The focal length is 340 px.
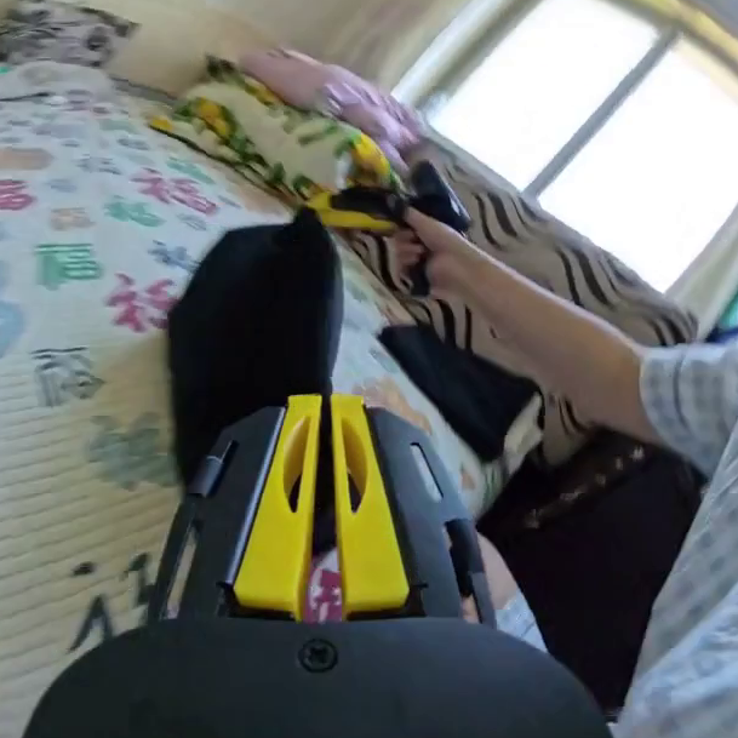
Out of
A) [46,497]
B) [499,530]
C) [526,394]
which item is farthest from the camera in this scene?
[526,394]

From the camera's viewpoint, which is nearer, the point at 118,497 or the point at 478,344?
the point at 118,497

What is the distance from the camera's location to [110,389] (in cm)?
25.3

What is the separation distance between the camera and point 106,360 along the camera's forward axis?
266 mm

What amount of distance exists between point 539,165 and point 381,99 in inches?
27.75

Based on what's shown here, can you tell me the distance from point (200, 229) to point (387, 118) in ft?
2.876

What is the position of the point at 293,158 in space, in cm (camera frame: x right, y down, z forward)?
(-21.1, -64.7, 91.4)

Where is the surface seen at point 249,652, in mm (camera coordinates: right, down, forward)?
(-18, 46, 41)

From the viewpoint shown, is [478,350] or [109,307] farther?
[478,350]

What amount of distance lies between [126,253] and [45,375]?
234 millimetres

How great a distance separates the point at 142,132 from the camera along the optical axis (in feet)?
2.362

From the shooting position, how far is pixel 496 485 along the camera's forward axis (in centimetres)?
69.6

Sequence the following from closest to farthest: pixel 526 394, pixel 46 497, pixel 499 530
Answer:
pixel 46 497 < pixel 499 530 < pixel 526 394

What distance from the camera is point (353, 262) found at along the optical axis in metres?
0.991

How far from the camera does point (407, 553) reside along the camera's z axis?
67mm

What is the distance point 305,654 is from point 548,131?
1739 millimetres

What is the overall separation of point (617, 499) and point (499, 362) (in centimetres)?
47.3

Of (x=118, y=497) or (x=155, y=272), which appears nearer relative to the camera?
(x=118, y=497)

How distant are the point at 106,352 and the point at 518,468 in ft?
2.920

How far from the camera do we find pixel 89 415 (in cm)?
22.4

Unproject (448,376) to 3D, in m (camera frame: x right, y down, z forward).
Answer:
(0.177, 0.015, 0.744)

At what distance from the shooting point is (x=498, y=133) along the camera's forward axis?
1.275 metres

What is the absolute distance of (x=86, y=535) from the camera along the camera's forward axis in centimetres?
16.8
